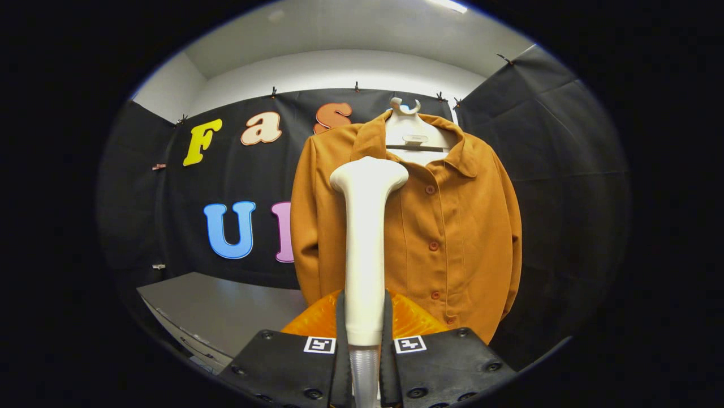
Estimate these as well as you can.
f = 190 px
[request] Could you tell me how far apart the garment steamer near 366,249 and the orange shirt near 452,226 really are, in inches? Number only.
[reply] 8.2
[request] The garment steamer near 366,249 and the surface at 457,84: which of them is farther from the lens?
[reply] surface at 457,84
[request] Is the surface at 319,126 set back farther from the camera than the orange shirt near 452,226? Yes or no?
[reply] yes
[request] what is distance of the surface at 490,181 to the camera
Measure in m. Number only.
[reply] 0.295
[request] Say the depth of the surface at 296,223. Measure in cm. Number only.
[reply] 27.3
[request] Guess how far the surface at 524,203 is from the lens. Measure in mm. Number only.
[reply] 544
